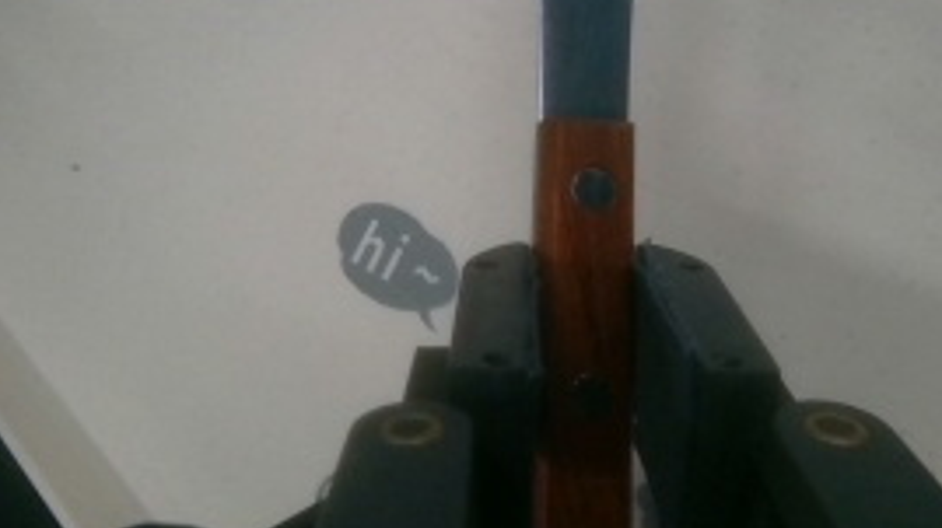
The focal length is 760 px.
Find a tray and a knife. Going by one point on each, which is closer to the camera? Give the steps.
Tray: pixel (908, 47), depth ≈ 12.7 cm
Knife: pixel (586, 295), depth ≈ 8.7 cm
Depths: 8.7 < 12.7
Answer: knife
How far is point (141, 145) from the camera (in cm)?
19.2
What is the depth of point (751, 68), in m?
0.14
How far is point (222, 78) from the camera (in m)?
0.19
